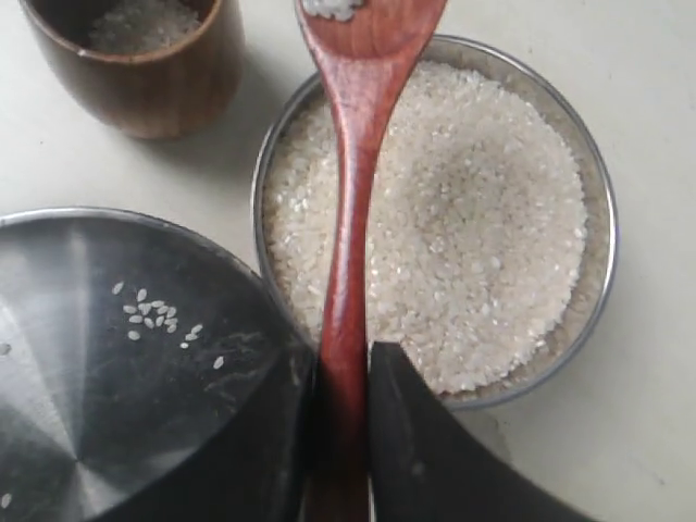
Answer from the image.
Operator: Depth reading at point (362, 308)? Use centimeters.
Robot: ~10.9 centimetres
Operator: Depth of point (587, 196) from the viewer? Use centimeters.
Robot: ~21.1 centimetres
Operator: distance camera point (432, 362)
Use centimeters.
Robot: ~19.0 centimetres
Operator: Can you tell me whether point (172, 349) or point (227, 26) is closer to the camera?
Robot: point (227, 26)
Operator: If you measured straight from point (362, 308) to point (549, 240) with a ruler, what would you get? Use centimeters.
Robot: ~12.6 centimetres
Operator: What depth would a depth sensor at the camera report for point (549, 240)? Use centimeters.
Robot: ~20.9 centimetres
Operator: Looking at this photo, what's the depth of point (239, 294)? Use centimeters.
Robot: ~23.1 centimetres
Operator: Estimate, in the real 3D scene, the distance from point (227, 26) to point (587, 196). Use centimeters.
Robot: ~14.9 centimetres
